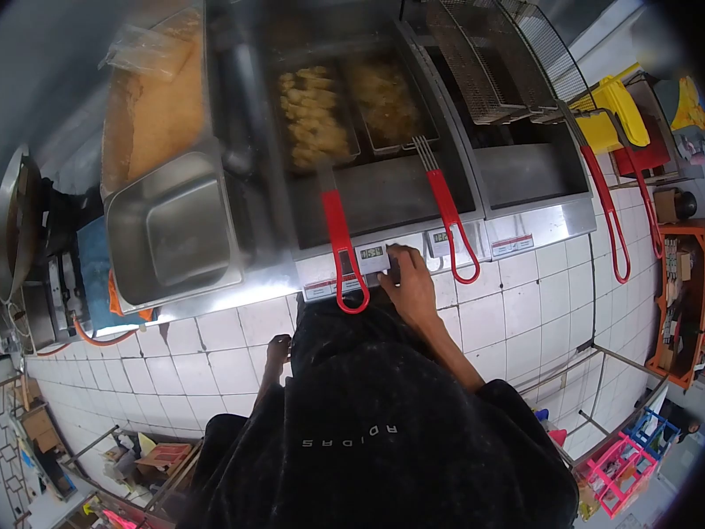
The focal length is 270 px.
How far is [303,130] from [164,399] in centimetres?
194.7

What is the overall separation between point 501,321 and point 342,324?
1.310 meters

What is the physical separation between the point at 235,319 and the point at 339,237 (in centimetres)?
121.6

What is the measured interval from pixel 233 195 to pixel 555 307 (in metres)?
1.869

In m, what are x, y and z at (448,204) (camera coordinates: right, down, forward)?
(0.168, -0.104, 0.442)

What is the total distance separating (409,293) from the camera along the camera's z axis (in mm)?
418

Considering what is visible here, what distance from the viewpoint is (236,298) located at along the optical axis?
54.1 cm

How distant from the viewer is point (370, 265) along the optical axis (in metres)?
0.499

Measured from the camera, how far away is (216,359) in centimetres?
143.4

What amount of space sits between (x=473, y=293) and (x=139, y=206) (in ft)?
5.021

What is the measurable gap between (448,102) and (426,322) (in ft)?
1.518

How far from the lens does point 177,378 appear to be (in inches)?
55.60

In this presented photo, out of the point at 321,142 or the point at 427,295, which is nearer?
the point at 427,295

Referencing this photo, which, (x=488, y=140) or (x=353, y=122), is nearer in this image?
(x=353, y=122)

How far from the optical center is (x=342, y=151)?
1.984ft

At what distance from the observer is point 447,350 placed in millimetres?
394

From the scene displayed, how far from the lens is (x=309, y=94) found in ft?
1.968

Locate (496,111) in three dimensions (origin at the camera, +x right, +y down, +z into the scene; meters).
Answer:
(0.300, -0.308, 0.427)

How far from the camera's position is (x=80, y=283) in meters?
0.547

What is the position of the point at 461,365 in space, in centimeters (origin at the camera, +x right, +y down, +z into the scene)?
(17.7, 15.8, 38.7)
